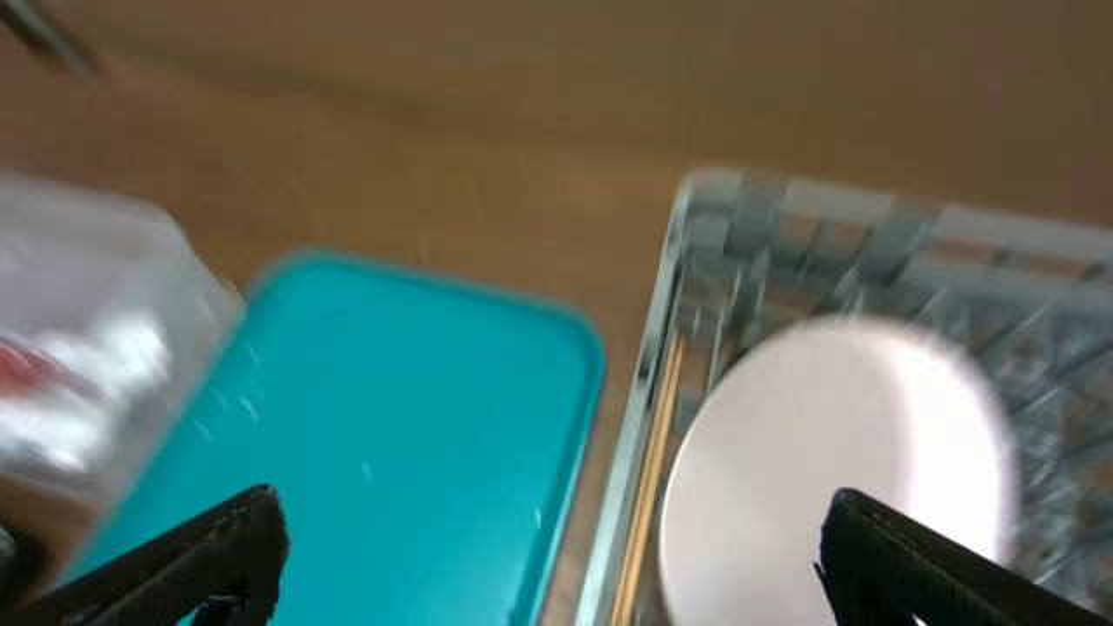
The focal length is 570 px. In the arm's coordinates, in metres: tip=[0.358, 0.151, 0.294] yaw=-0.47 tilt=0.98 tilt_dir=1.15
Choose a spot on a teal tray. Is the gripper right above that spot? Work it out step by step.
Teal tray: at (395, 400)
Going straight down, the gripper lands at: (582, 617)
Offset right in the picture ≈ -0.139 m
Offset up in the picture ≈ 0.145 m
Picture right, in the arm's axes = (cos(yaw), sin(yaw)) = (cos(-0.47), sin(-0.47)) = (0.892, -0.453)
Picture up, in the arm's axes = (-sin(yaw), cos(yaw)) = (0.453, 0.892)
Move = offset right × picture right + offset up × picture up = -0.139 × (0.892, -0.453) + 0.145 × (0.453, 0.892) = (-0.058, 0.192) m
Goal = tip + move = (0.358, 0.151) + (-0.058, 0.192) = (0.300, 0.343) m
Length of the move = √((-0.058)² + 0.192²) = 0.201 m
Lined up (within 0.02 m)? 0.201 ≥ 0.02, so no
